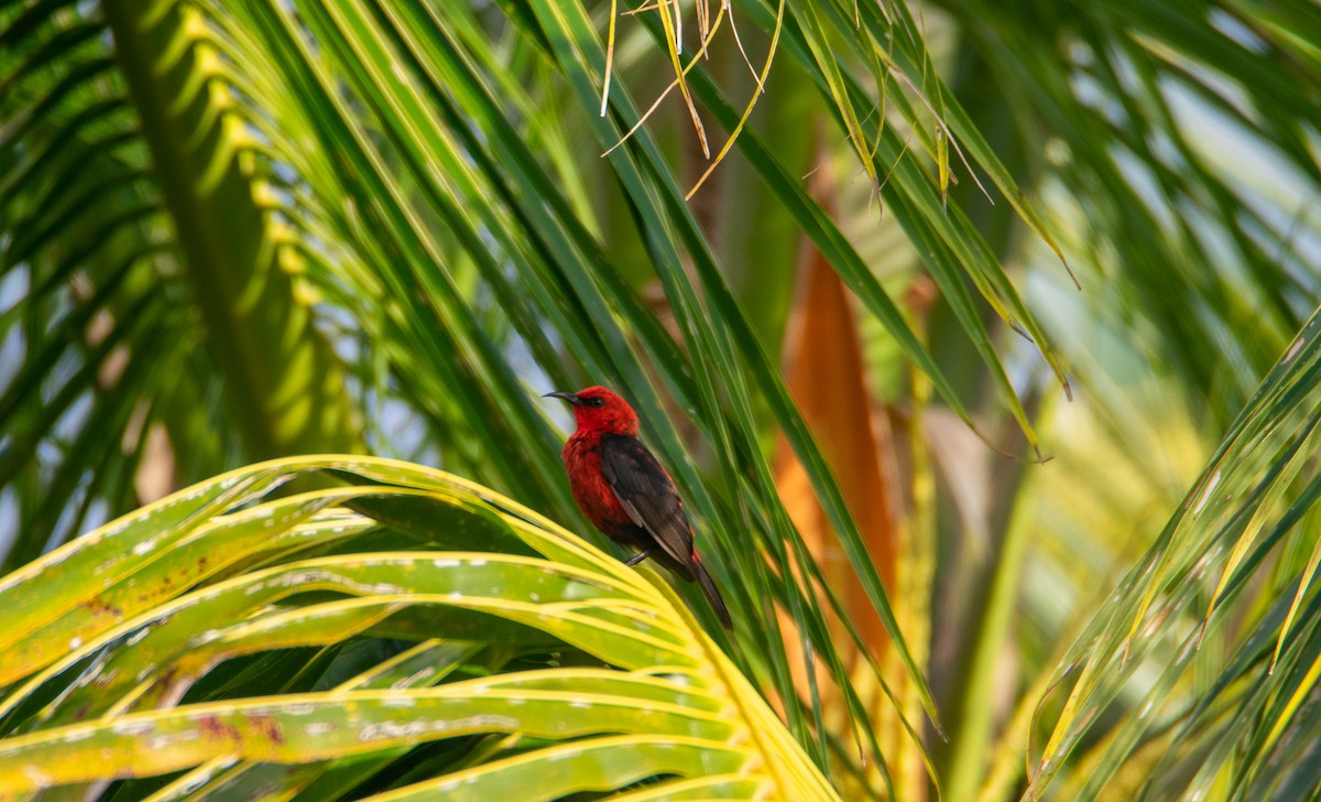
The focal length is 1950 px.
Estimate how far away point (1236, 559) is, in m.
0.442
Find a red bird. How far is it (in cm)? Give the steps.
Location: (629, 488)
Edge pixels: (568, 392), (727, 628)
Size in the image = √((727 - 568)² + (628 - 392)²) = 285 px
Real size ≈ 10.8 cm
Distance = focal length × real size / size in the image = 1950 × 10.8 / 285 = 73.9 cm
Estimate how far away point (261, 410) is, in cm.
68.1
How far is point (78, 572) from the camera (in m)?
0.443
